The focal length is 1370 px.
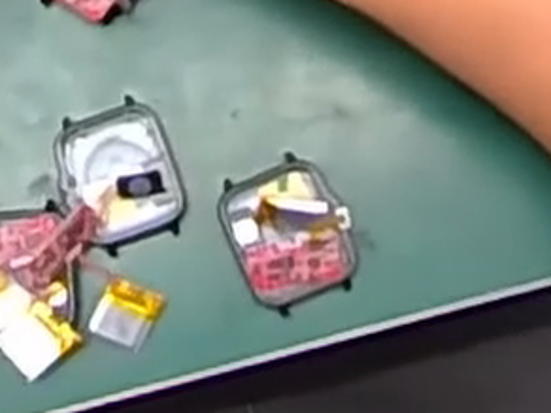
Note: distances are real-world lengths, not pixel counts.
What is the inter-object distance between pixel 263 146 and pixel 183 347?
7.4 centimetres

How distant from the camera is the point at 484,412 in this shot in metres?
0.662

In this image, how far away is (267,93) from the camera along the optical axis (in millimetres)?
467

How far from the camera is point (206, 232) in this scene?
0.467 meters

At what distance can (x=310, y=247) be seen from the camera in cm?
45.0

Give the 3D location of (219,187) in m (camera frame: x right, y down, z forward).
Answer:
(-0.019, -0.006, 0.464)

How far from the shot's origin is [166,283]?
46.7 centimetres

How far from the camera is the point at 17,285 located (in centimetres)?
45.1

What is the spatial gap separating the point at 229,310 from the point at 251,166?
0.163 ft

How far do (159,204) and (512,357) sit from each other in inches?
10.52

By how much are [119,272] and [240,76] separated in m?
0.078

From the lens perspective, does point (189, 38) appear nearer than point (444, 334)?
Yes

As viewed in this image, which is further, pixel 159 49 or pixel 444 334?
pixel 444 334

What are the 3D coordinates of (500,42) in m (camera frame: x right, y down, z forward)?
(0.065, -0.048, 0.409)

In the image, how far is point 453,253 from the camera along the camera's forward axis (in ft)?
1.528

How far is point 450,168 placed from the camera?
463 millimetres

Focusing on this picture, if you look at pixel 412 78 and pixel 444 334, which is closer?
pixel 412 78

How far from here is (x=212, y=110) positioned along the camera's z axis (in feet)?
1.530

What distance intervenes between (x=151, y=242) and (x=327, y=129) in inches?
2.79

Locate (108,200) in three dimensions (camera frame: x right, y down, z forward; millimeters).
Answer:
(-56, -2, 457)
